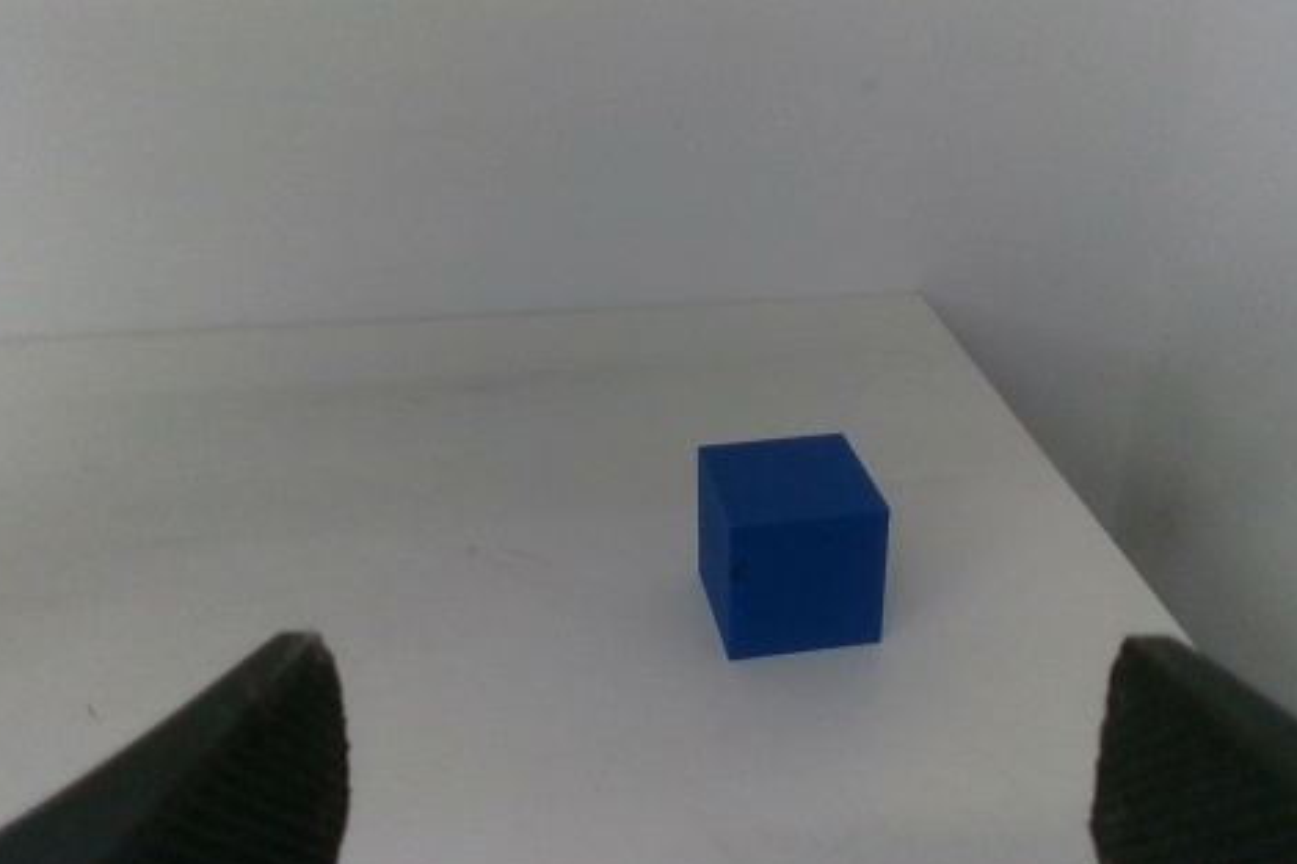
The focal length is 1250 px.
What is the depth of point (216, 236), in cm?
62.7
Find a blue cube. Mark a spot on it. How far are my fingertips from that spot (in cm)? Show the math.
Where the fingertips would meet: pixel (732, 714), depth ≈ 11.9 cm
Blue cube: pixel (793, 512), depth ≈ 38.4 cm
Forward = object depth - fingertip depth = 38.4 - 11.9 = 26.5 cm
Right of the fingertips ≈ 3.4 cm
Down from the fingertips ≈ 0.9 cm
Total distance = √(forward² + right² + down²) = √(26.5² + 3.4² + 0.9²) = 26.7 cm
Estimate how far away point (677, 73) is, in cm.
61.6
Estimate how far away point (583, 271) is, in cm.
65.7
